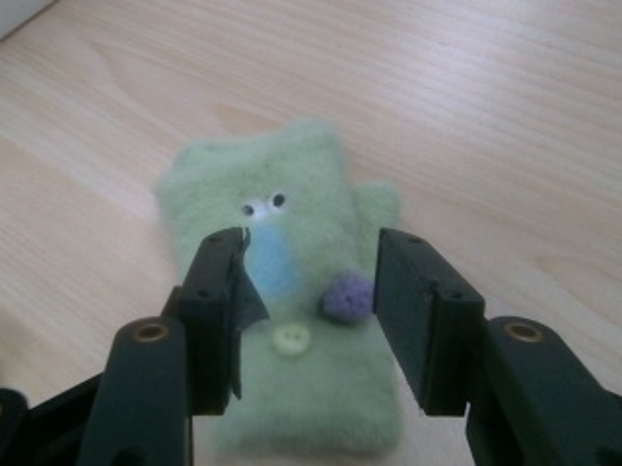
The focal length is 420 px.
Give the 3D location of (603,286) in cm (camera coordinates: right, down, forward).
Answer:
(10.6, 1.9, 16.4)

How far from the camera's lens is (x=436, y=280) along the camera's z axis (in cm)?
7.8

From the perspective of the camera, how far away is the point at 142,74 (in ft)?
0.684

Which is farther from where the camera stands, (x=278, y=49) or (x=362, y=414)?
(x=278, y=49)

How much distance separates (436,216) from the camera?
17.5cm

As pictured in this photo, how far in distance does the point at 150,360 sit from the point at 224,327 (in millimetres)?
15

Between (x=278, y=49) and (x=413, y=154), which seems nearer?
(x=413, y=154)

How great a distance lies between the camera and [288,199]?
0.469 feet

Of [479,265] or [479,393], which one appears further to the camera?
[479,265]

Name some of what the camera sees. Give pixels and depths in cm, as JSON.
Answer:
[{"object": "face mitten", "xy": [288, 292], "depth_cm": 13.1}]

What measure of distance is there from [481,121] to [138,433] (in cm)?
19.5

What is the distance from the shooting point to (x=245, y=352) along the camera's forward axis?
0.410 feet

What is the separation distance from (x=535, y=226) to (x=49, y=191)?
0.202m

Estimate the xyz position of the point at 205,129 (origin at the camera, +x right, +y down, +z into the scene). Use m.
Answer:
(-0.050, -0.048, 0.193)

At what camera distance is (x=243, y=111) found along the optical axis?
0.198m

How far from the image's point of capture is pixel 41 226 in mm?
165

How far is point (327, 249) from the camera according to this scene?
5.32 inches

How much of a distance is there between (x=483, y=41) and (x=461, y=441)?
191 millimetres
